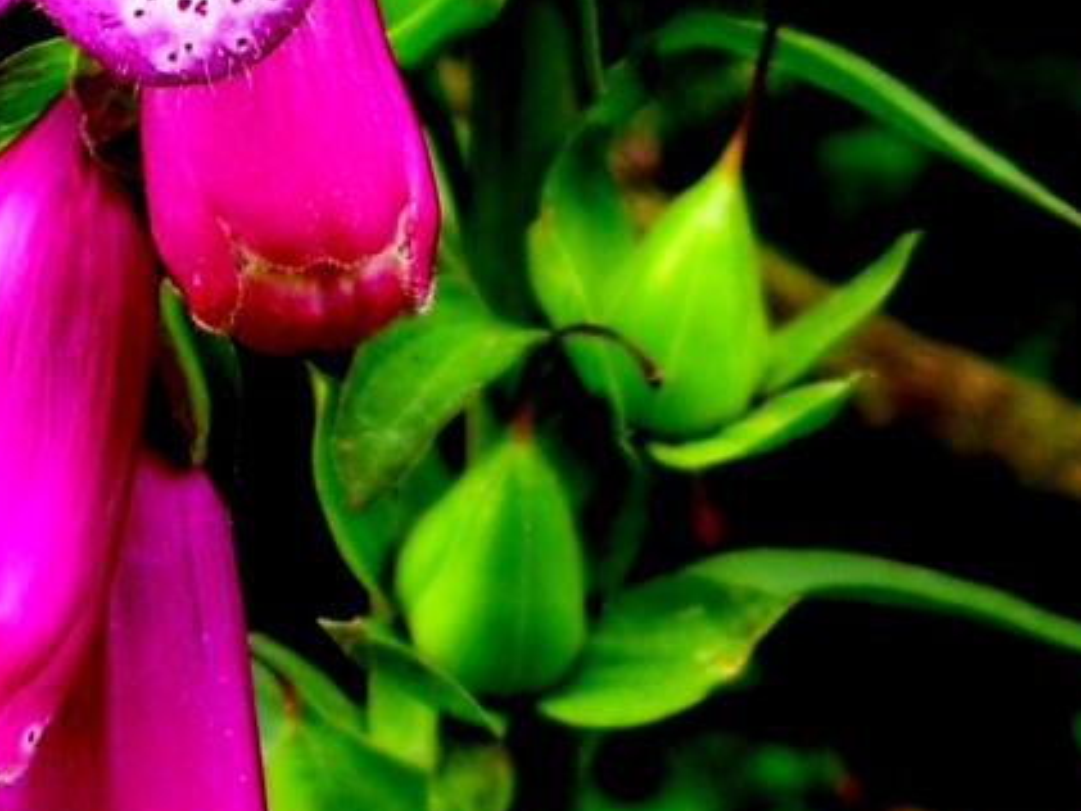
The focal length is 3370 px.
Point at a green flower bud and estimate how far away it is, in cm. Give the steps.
Position in the image: (699, 304)
Endpoints: (689, 442), (738, 129)
Size in pixels = √((738 − 689)² + (442 − 129)²) = 317 px
Physical size ≈ 2.3 cm
Depth = focal length × physical size ÷ size in pixels = 3370 × 2.3 ÷ 317 = 24.5 cm
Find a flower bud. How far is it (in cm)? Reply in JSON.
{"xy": [137, 784], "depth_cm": 20.4}
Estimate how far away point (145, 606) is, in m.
0.209
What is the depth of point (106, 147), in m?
0.209
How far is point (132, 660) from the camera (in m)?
0.207
